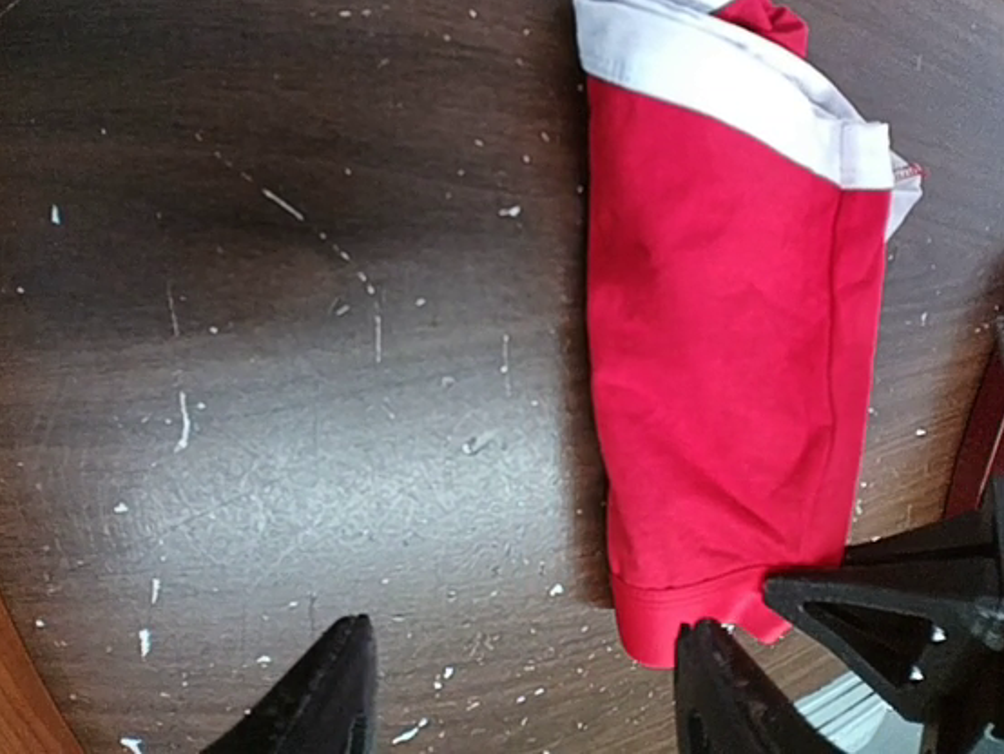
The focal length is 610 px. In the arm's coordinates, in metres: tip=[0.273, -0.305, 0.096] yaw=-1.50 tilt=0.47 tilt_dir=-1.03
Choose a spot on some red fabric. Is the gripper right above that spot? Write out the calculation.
Red fabric: at (734, 265)
Going straight down, the gripper lands at: (405, 456)
Offset right in the image ≈ 0.084 m
Offset up in the image ≈ 0.054 m
Image right, in the arm's axes = (cos(yaw), sin(yaw)) = (cos(-1.50), sin(-1.50)) = (0.071, -0.997)
Image up, in the arm's axes = (-sin(yaw), cos(yaw)) = (0.997, 0.071)
Move = offset right × image right + offset up × image up = 0.084 × (0.071, -0.997) + 0.054 × (0.997, 0.071) = (0.060, -0.080) m
Target = tip + move = (0.273, -0.305) + (0.060, -0.080) = (0.333, -0.385) m
Length of the move = √(0.060² + (-0.080)²) = 0.100 m
Lined up (within 0.02 m)? 0.100 ≥ 0.02, so no
